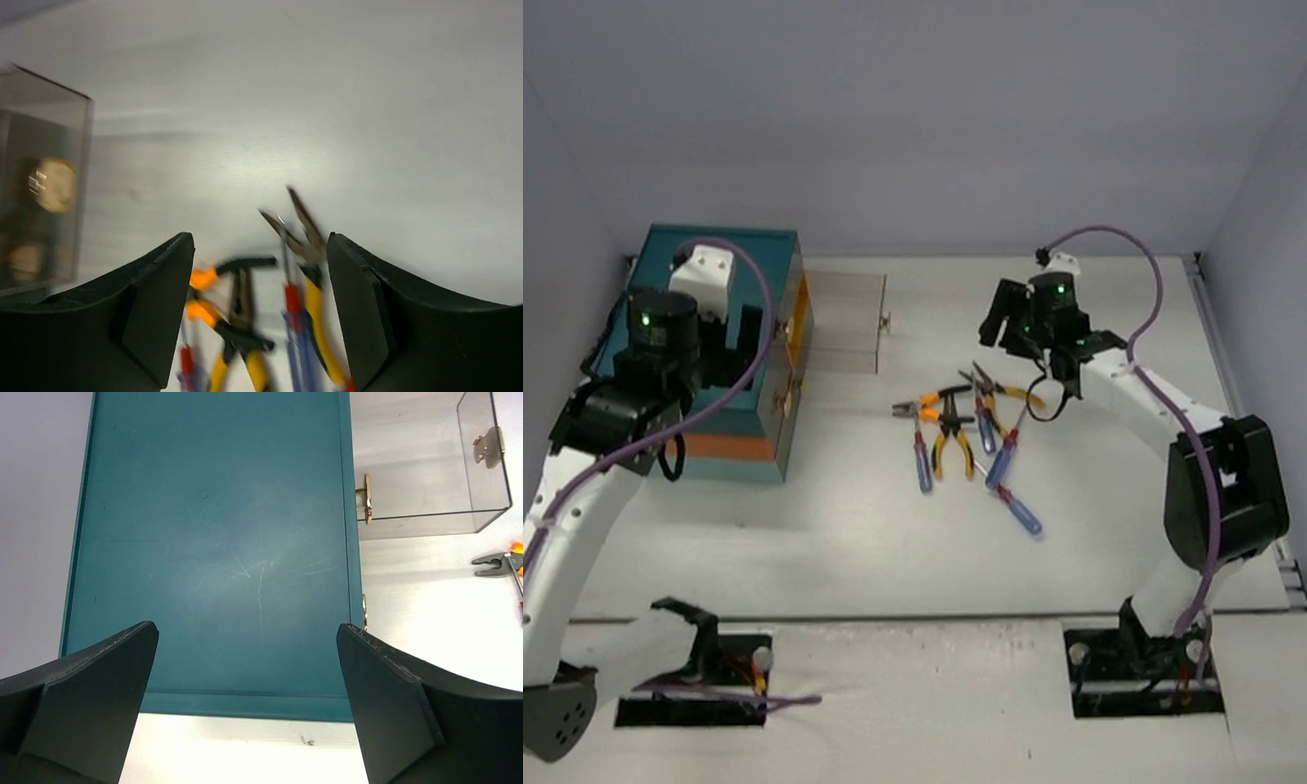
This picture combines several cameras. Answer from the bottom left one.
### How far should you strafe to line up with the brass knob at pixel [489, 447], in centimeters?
right: 23.6

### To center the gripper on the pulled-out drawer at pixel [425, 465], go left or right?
right

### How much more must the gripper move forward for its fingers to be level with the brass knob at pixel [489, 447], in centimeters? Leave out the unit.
23.3

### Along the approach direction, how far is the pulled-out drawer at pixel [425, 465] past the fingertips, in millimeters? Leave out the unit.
342

